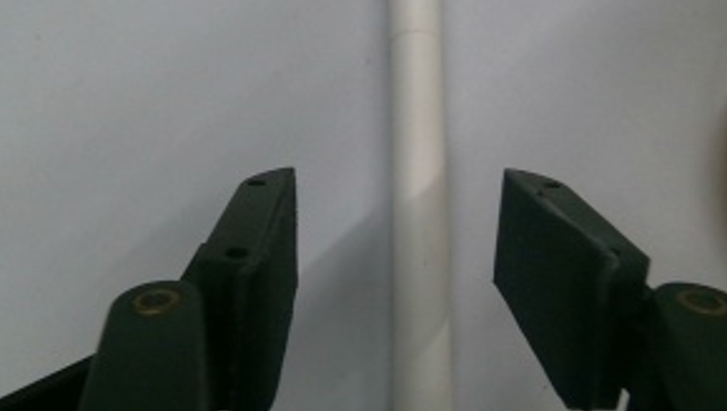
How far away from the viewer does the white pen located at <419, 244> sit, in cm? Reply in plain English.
Relative to the camera, the white pen located at <419, 244> sits at a depth of 12.6 centimeters.
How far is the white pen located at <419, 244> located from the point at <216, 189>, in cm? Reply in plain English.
The distance of the white pen located at <419, 244> from the point at <216, 189> is about 5.1 centimeters.
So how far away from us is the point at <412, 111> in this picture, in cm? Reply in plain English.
In camera coordinates, the point at <412, 111> has a depth of 12.9 centimeters.
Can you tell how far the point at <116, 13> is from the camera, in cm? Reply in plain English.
From the lens, the point at <116, 13> is about 14.0 centimeters away.
